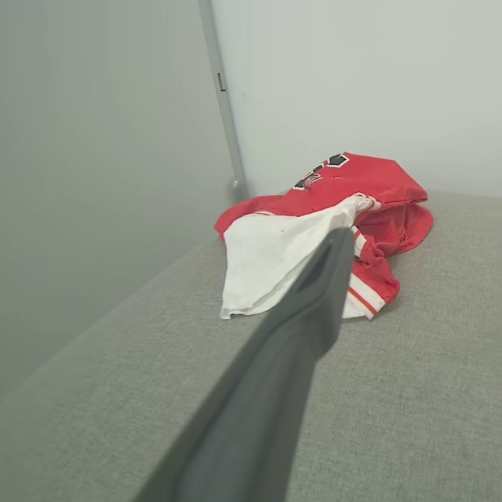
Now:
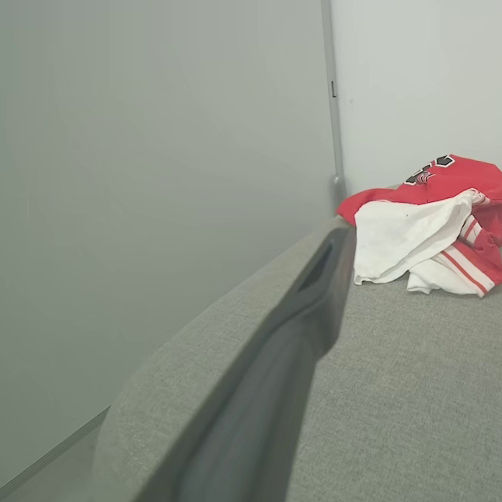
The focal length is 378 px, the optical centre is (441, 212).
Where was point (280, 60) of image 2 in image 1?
[147, 51]
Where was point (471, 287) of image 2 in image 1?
[358, 309]
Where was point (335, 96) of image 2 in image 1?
[224, 90]
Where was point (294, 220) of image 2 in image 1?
[186, 233]
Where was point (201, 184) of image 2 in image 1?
[54, 204]
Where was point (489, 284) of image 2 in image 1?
[378, 303]
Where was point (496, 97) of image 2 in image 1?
[402, 85]
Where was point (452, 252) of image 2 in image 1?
hidden
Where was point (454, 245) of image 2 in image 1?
hidden
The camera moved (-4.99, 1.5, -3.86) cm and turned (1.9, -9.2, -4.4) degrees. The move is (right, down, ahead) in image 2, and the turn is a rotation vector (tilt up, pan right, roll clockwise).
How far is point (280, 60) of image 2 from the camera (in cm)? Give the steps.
Match in image 1: (147, 51)
Lens distortion: too large to triangulate
Depth ~ 70.9 cm
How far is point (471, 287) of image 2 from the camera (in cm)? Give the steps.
Match in image 1: (358, 309)
Lens distortion: small
With the camera's turn undone = (358, 309) rotated by (-1.9, 9.2, 4.4) degrees = (412, 316)
Shift in x = 412 - 471 = -59 px
Pixels from centre = 412 - 441 = -29 px
Depth = (focal length * move right - pixels from centre * move ahead) / shift = (378 * (-4.99) - (-29) * (-3.86)) / (-59) = (-1886.22 - 111.94) / (-59) = -1998.16 / (-59) = 33.9 cm
